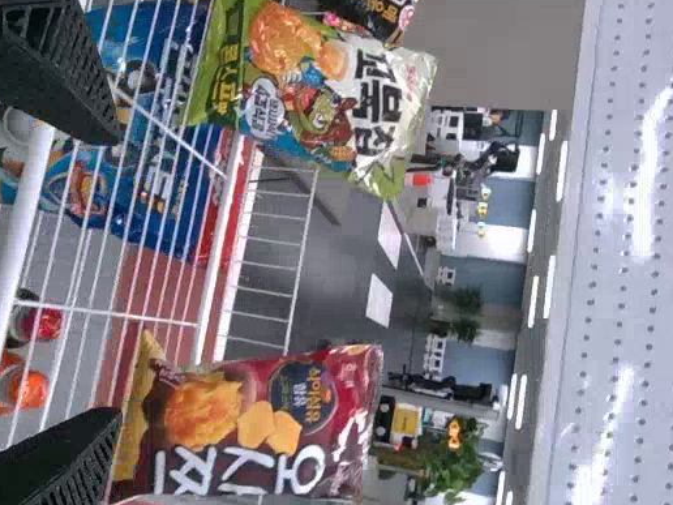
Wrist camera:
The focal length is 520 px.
**Question:** Is the spot at 423,222 at a shallower depth than the spot at 652,118?
**Answer:** no

**Question:** Could you estimate how far the spot at 181,90 is from the camera in millimetres? Leave out the unit.
**Answer:** 534

**Question:** Less than 700 millimetres from the camera: is that where the spot at 587,167 is?
**Answer:** yes

**Question:** Now find how far the spot at 541,26 is from the spot at 587,167. (Unit: millimetres) Leave out the unit.
**Answer:** 1635

